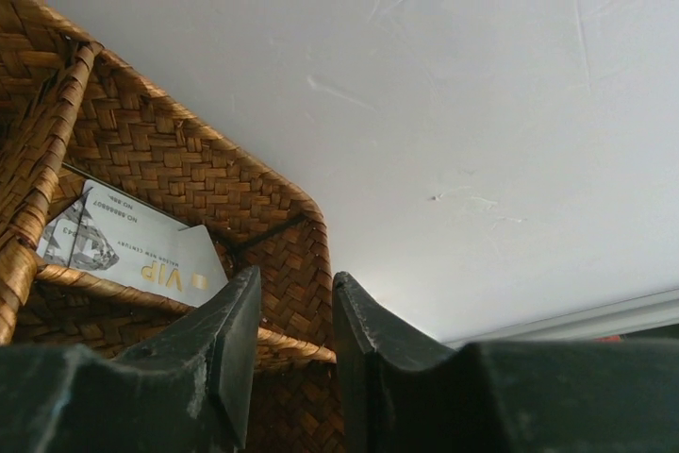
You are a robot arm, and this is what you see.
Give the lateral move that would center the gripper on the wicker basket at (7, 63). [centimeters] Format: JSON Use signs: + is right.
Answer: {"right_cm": -11.2}
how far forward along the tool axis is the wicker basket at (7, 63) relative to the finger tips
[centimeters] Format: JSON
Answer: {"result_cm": 6.9}
